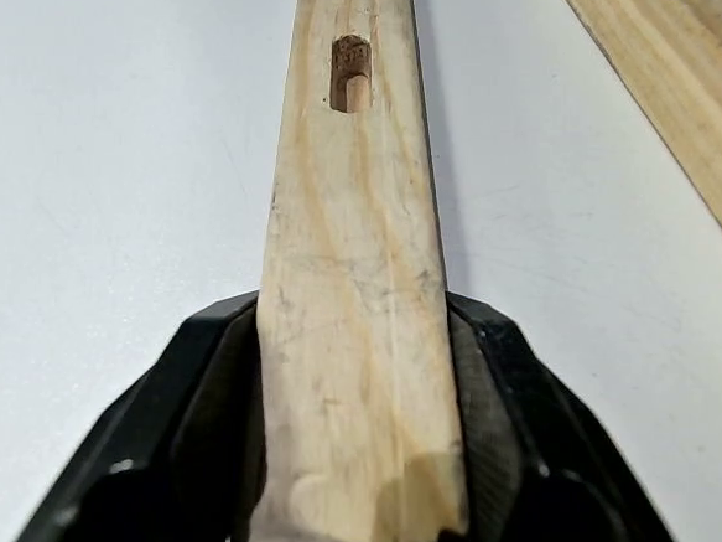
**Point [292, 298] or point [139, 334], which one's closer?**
point [292, 298]

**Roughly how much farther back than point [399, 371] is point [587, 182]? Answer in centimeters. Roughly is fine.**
5 centimetres

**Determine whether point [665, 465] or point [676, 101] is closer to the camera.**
point [665, 465]

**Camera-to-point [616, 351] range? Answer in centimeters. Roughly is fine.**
10 centimetres

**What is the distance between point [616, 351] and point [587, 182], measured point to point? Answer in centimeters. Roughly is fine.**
6 centimetres

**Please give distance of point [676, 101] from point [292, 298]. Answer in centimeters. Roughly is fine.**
15 centimetres

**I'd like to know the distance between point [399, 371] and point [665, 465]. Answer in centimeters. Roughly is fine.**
7 centimetres

